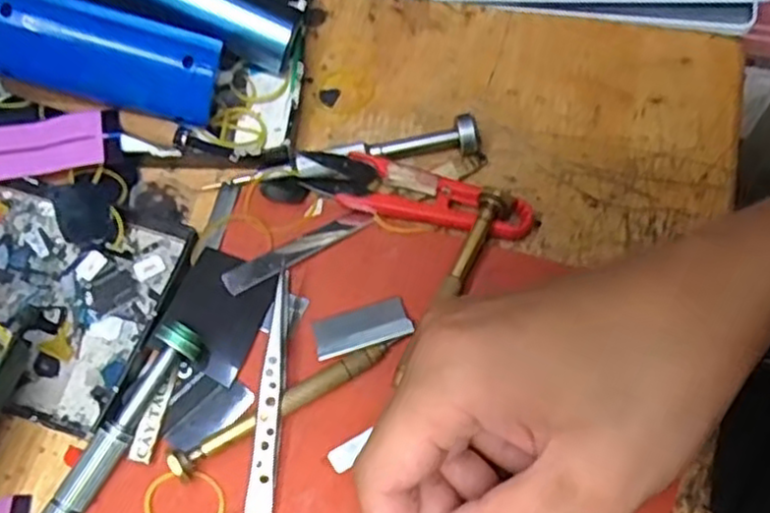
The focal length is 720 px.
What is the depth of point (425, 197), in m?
0.302
